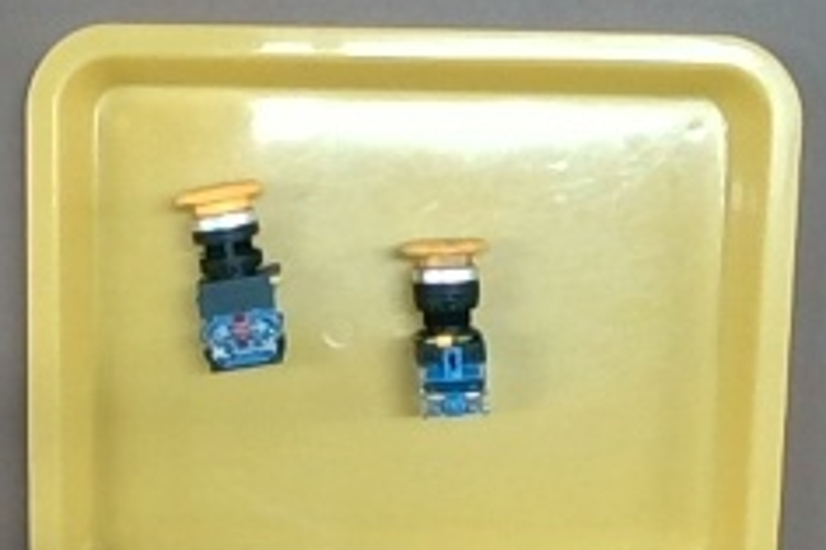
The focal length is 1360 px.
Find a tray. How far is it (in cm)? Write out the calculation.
Location: (610, 495)
Edge pixels: (29, 324), (789, 337)
Size in the image = √((789 − 29)² + (337 − 324)²) = 760 px
Physical size ≈ 33.2 cm
Depth = focal length × physical size / size in the image = 1360 × 33.2 / 760 = 59.4 cm
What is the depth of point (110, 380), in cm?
62.3
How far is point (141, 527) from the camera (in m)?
0.631
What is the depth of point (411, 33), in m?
0.584
